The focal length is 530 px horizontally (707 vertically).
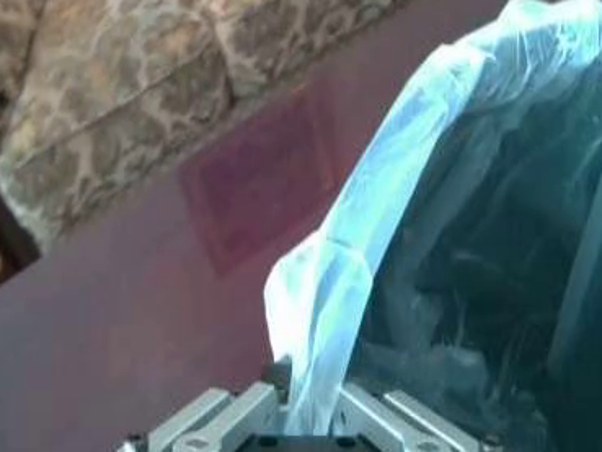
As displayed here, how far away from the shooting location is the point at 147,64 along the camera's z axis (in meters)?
1.132

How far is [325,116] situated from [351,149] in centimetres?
8.4

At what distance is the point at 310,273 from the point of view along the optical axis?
0.197 metres

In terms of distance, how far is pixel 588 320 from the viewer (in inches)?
12.11

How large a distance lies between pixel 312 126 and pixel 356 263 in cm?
63.8

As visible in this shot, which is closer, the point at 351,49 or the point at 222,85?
the point at 351,49

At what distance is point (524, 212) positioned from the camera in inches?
11.38

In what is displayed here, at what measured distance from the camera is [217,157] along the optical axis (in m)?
0.823

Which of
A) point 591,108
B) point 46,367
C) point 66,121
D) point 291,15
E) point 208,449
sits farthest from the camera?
point 291,15

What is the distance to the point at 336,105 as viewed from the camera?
0.833 metres

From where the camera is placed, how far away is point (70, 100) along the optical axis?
1098 millimetres

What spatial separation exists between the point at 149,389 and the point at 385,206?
0.485 metres

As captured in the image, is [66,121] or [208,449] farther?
[66,121]

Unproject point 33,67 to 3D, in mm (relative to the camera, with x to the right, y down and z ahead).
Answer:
(-621, -276, 1179)

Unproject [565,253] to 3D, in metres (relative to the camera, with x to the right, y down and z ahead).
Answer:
(0.143, 0.011, 0.297)

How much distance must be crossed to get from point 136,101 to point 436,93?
100.8 cm

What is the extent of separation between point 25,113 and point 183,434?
111.5 centimetres

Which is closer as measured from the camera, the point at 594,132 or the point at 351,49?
the point at 594,132

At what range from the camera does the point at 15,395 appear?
64.5cm

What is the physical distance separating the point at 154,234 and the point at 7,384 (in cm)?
23.9

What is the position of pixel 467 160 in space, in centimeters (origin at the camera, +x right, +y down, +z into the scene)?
(8.0, -2.4, 26.1)

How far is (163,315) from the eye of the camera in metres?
0.669

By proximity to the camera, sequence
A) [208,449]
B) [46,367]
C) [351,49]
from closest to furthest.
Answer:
[208,449] → [46,367] → [351,49]
